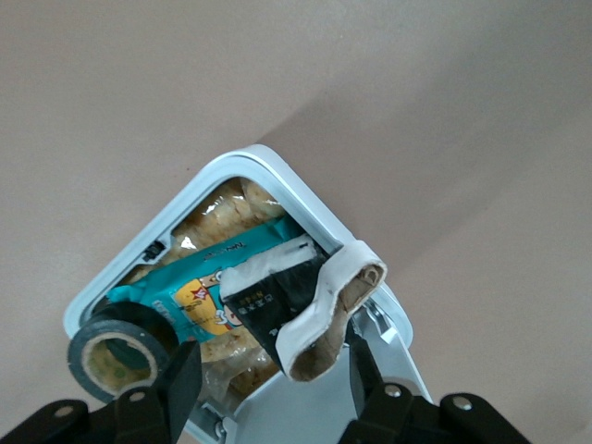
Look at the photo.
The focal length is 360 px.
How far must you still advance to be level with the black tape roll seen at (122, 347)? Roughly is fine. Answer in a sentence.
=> To be level with the black tape roll seen at (122, 347), the gripper must still advance 3 cm.
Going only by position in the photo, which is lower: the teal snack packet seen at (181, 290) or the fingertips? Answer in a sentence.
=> The fingertips are lower in the photo.
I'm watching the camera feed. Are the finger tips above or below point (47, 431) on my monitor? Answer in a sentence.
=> In the image, the finger tips are above point (47, 431).
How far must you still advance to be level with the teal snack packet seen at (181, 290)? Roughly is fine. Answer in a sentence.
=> To be level with the teal snack packet seen at (181, 290), the gripper must still advance 4 cm.
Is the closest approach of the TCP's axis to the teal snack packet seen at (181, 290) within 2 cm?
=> no
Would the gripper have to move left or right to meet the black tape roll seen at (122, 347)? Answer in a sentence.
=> Relative to the end effector, the black tape roll seen at (122, 347) falls on the left.
